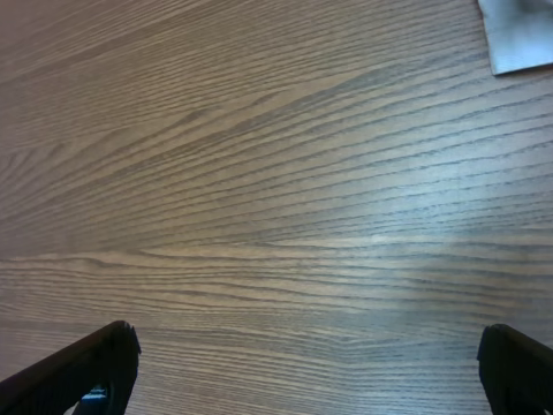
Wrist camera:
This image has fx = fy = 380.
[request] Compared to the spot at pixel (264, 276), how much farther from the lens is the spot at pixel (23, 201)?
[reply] 148 millimetres
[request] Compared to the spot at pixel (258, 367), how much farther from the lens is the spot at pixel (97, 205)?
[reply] 91 millimetres
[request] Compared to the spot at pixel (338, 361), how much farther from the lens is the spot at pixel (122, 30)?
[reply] 109 millimetres
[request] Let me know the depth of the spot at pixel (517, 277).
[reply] 219 millimetres
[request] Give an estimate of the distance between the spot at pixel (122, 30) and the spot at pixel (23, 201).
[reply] 227 millimetres
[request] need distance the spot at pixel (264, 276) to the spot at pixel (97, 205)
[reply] 202 millimetres
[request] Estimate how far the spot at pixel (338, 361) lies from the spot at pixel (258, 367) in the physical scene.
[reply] 68 millimetres
